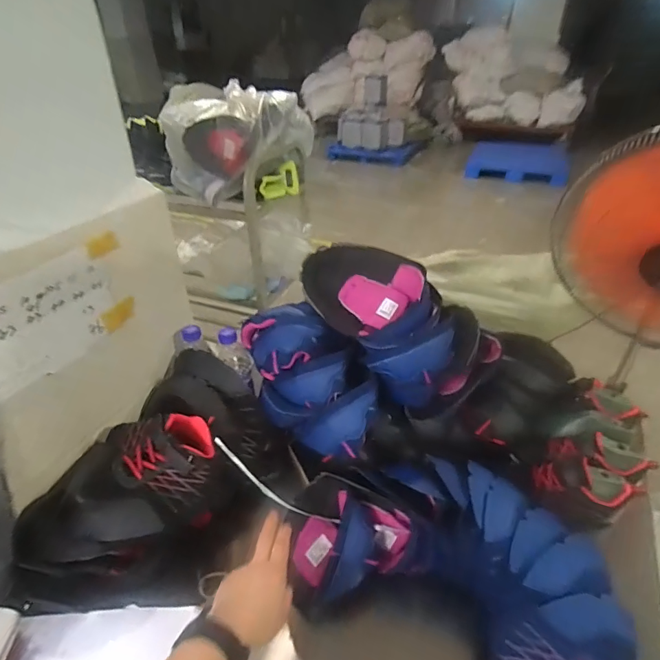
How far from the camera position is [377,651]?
0.766m

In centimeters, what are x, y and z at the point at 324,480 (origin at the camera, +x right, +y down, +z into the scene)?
(-0.8, 21.9, 65.5)

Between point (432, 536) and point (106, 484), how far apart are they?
0.422m

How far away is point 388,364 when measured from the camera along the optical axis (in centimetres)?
71.5

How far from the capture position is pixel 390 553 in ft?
2.019

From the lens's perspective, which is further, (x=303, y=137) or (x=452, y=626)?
(x=303, y=137)

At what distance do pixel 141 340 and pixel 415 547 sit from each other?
503mm

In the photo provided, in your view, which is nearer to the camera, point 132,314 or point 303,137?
point 132,314

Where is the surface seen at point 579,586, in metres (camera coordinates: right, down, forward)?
(0.285, 0.293, 0.512)

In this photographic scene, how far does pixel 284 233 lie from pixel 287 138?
231 mm

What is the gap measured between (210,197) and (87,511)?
2.197 feet

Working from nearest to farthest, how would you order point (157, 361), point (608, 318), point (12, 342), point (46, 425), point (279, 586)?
point (279, 586) < point (12, 342) < point (46, 425) < point (157, 361) < point (608, 318)

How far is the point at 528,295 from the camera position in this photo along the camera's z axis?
1759mm

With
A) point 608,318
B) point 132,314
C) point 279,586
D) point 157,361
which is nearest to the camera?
point 279,586

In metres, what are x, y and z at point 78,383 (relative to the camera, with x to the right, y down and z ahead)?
(-0.347, 0.073, 0.619)

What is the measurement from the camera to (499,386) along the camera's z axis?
0.756 meters

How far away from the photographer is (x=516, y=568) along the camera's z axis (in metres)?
0.540

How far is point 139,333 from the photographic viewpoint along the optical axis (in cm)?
70.0

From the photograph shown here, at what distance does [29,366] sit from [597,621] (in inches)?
28.21

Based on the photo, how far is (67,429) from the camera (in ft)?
2.051

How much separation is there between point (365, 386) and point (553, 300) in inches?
51.96

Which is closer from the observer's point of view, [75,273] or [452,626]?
[75,273]

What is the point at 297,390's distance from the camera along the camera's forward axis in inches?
27.64
